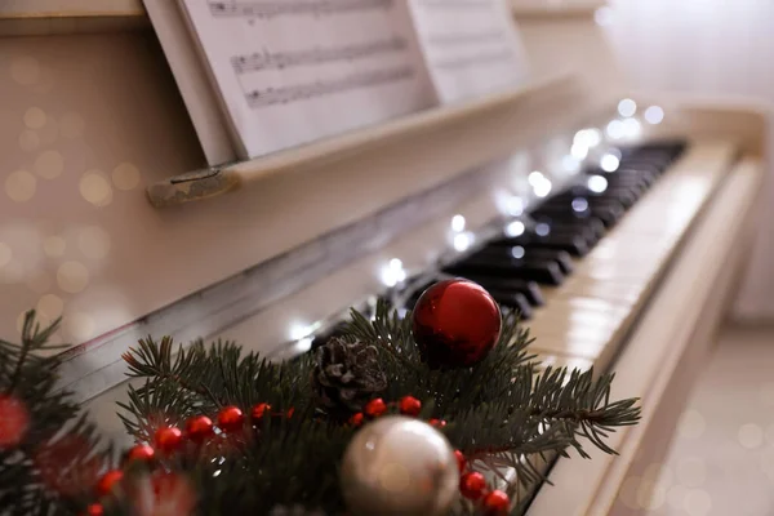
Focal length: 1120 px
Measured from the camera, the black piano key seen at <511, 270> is 94 centimeters away.
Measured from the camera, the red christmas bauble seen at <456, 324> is 60 centimeters away.
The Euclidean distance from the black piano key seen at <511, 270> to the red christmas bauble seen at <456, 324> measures 35 centimeters.
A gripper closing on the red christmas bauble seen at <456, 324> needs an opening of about 5 centimeters.
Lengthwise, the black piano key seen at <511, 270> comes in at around 10 centimeters.
